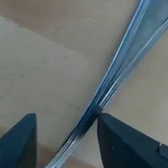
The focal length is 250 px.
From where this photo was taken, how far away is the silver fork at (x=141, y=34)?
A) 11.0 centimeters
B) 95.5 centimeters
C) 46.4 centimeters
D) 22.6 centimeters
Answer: A) 11.0 centimeters
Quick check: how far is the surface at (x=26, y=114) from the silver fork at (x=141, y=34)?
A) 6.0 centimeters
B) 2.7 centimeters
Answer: A) 6.0 centimeters
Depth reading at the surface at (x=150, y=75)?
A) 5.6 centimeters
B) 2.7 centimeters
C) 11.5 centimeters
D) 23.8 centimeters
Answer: C) 11.5 centimeters
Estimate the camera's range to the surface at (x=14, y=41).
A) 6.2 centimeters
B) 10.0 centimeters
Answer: B) 10.0 centimeters
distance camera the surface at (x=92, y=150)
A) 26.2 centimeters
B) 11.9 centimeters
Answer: B) 11.9 centimeters
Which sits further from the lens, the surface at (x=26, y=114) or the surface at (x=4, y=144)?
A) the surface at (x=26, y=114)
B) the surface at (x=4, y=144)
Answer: A) the surface at (x=26, y=114)
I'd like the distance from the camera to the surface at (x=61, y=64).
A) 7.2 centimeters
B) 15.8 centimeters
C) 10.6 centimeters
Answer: C) 10.6 centimeters
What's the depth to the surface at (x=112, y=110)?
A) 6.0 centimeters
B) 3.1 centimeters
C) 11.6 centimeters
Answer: C) 11.6 centimeters
